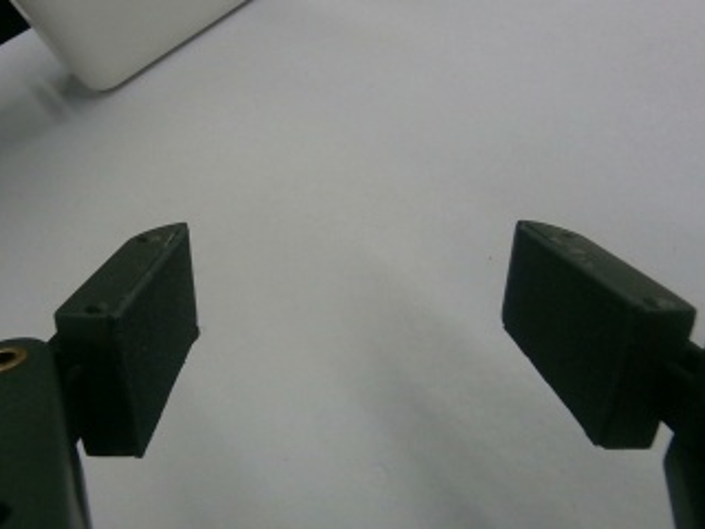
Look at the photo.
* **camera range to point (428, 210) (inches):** 8.2
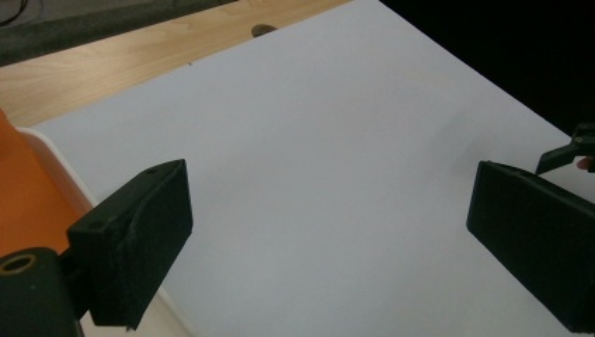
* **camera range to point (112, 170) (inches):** 10.3
